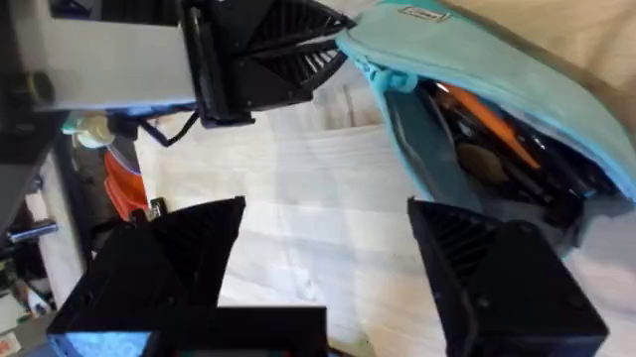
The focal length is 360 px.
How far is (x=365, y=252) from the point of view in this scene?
408 millimetres

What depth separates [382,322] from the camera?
41.6 cm

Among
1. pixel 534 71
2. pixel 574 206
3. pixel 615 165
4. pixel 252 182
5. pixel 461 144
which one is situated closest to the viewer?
pixel 615 165

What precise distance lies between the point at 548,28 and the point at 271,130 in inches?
12.28

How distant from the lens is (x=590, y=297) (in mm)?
270

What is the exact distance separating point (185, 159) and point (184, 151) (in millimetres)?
14

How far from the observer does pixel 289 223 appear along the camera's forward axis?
48.6 centimetres

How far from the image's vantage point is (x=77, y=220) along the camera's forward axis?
5.557 ft

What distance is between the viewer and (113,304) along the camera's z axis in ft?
0.350

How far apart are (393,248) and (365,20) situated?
22.7 cm

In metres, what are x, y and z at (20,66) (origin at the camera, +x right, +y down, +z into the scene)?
(-0.176, -0.062, 0.212)

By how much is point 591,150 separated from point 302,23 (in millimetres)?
200

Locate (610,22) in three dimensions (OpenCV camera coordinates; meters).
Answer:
(0.182, -0.095, 0.229)

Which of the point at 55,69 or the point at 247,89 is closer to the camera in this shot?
the point at 55,69

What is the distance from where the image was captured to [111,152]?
3.218 ft

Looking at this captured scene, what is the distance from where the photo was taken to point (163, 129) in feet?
2.184

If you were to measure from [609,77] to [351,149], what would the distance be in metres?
0.221

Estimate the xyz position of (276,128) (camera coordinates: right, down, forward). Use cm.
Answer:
(-5.8, -5.6, 46.0)

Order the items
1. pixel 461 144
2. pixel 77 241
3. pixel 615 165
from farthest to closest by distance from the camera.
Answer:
pixel 77 241, pixel 461 144, pixel 615 165

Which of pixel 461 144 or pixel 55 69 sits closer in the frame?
pixel 55 69

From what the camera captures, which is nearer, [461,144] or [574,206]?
[574,206]

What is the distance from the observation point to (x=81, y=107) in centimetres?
23.4

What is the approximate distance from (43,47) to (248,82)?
0.416 feet
